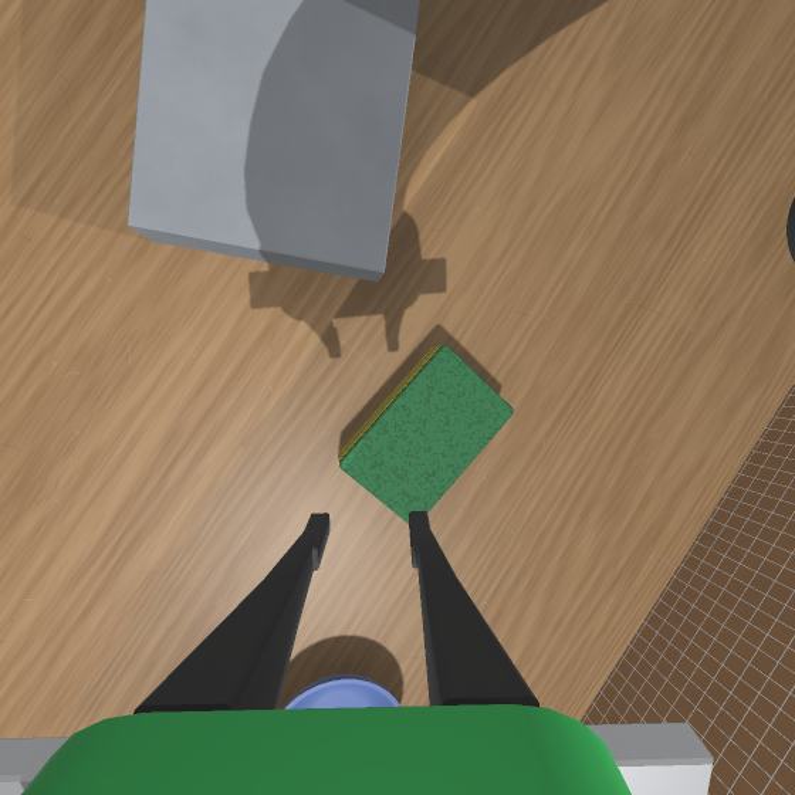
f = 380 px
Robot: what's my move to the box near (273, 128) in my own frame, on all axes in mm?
Seen from the gripper's frame, the fingertips reach the box near (273, 128) by moving 56 millimetres left, 175 millimetres up and 101 millimetres forward.
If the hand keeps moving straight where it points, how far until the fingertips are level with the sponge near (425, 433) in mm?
The forward distance from the fingertips along the tool axis to the sponge near (425, 433) is 101 millimetres.
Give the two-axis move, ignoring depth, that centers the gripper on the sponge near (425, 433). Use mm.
To line the gripper up with the sponge near (425, 433), it should move 29 millimetres right and 4 millimetres up.
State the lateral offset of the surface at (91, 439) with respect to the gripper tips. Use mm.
The left/right gap between the gripper fingers and the surface at (91, 439) measures 174 millimetres left.
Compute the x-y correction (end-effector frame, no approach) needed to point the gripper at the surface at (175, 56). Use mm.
The lateral and vertical move bringing the gripper in line with the surface at (175, 56) is 102 millimetres left and 206 millimetres up.
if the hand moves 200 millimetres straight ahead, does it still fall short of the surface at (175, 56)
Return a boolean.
False
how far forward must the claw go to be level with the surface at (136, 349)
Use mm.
In the pointing direction, the distance still to close between the jaws and the surface at (136, 349) is 104 millimetres.
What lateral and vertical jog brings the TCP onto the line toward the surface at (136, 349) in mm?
To center the surface at (136, 349) on the tool axis, the gripper moves 146 millimetres left and 56 millimetres up.
